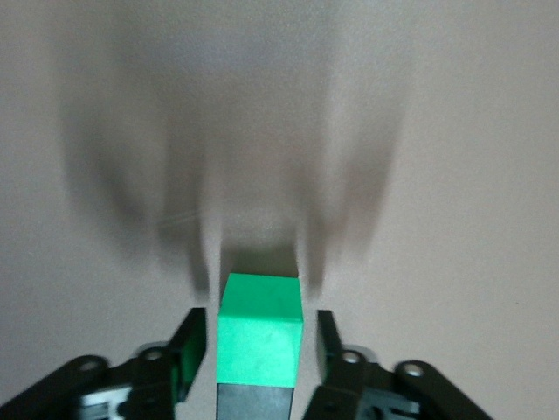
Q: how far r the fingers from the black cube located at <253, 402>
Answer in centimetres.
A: 2.7
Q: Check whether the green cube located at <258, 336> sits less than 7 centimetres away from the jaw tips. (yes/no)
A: yes
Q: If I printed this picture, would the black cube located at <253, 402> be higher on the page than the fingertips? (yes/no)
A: no
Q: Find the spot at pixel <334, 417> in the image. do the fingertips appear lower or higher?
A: higher
